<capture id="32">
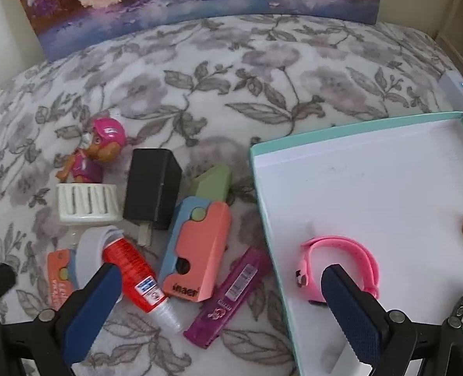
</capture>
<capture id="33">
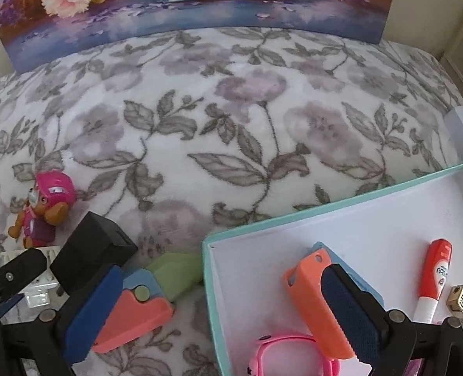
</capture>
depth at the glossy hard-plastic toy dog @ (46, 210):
14cm
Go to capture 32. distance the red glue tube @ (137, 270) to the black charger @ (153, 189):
6cm
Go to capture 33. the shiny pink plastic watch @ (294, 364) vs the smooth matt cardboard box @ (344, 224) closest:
the shiny pink plastic watch
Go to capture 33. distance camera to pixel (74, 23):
22cm
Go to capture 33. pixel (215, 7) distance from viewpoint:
24cm
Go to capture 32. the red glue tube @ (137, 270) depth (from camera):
14cm
